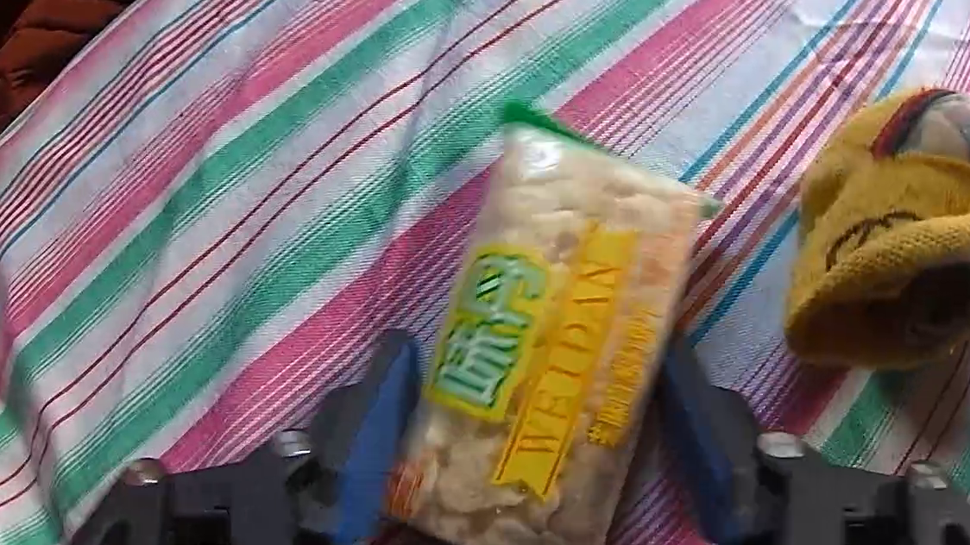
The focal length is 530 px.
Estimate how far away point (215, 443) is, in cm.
11.2
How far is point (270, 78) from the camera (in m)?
0.156
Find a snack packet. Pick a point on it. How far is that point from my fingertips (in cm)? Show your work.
Where the fingertips would meet: pixel (532, 339), depth ≈ 13.1 cm
Snack packet: pixel (524, 429), depth ≈ 9.7 cm
Ahead = object depth − fingertip depth = 9.7 − 13.1 = -3.4 cm
Right of the fingertips ≈ -0.2 cm
Down from the fingertips ≈ 1.0 cm
Distance = √(ahead² + right² + down²) = √((-3.4)² + (-0.2)² + 1.0²) = 3.5 cm
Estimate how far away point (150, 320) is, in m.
0.124
